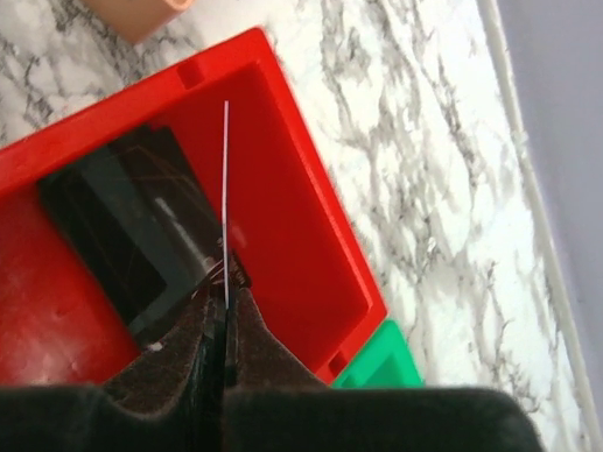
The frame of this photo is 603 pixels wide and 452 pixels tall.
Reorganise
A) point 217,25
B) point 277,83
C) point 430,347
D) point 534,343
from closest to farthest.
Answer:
point 277,83 → point 217,25 → point 430,347 → point 534,343

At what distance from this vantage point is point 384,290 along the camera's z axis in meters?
0.324

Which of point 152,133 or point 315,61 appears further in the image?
point 315,61

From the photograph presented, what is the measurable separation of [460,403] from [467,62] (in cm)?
40.4

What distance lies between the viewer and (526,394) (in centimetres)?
44.7

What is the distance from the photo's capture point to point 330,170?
11.61 inches

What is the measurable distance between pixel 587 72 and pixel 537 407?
11.08 inches

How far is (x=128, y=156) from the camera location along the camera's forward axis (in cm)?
19.8

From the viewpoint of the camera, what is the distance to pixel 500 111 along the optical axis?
429 mm

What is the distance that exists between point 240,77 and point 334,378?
0.357 feet

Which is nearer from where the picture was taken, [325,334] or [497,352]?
[325,334]

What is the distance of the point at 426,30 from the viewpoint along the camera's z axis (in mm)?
363

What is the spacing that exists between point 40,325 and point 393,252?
217 mm

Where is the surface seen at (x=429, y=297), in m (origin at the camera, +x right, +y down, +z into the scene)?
(0.087, 0.049, 0.357)

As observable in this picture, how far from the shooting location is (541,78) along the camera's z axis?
0.446m

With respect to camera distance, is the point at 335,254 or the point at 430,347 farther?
the point at 430,347

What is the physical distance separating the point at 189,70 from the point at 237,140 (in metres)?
0.044

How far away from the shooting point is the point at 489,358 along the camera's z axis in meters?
0.406

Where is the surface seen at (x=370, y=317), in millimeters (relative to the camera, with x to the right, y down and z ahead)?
(25, 34, 193)

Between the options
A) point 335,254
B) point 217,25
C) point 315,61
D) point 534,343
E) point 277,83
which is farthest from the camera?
point 534,343

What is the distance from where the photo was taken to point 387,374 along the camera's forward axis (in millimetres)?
208

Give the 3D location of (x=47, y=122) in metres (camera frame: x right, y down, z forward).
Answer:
(-0.100, -0.041, 0.190)

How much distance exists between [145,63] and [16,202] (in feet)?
0.275
